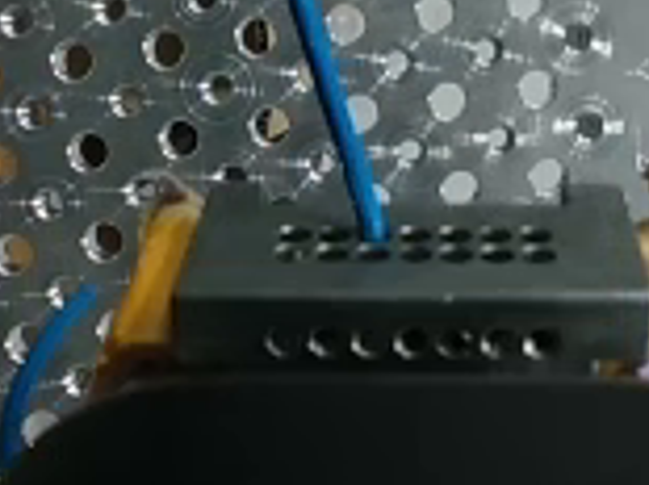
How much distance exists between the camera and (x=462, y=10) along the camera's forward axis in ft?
0.945

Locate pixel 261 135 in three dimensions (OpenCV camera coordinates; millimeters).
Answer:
(-15, -25, 294)

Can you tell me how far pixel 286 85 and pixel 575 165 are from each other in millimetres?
70

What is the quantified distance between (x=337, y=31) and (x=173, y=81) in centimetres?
3.9

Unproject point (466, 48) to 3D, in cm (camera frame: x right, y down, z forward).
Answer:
(3.3, -4.5, 28.9)

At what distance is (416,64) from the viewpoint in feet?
0.952

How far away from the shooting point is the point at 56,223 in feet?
0.972

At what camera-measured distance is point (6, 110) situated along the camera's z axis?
0.290m

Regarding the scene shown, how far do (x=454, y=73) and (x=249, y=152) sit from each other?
51 millimetres

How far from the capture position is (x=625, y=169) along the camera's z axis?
0.293 meters

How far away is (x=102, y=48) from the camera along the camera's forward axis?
0.944 feet

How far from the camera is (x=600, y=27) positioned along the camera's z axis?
28.8cm

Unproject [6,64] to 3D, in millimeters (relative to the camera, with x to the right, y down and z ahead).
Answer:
(-71, -40, 288)

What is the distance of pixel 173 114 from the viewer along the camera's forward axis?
0.958 ft

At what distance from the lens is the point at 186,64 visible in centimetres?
28.9
